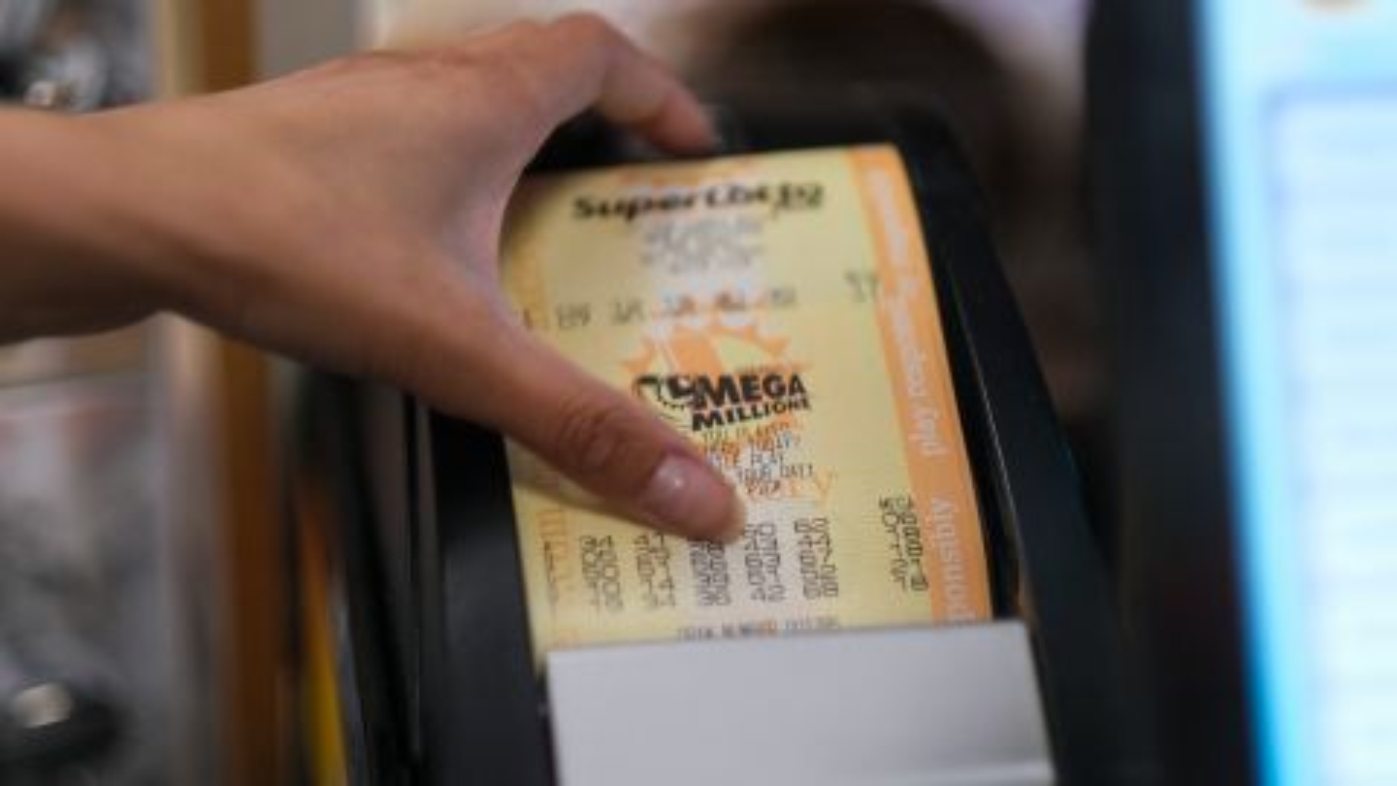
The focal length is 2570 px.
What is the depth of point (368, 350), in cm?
46.4
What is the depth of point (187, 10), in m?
0.598
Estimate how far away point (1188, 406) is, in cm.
36.9
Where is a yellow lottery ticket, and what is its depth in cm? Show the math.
Pixel: (755, 391)
Endpoints: (673, 164), (825, 624)
Size in the image = √((825 - 673)² + (624 - 164)²) = 484 px
Physical size ≈ 8.8 cm
Depth = focal length · physical size / size in the image = 2570 · 8.8 / 484 = 46.7 cm
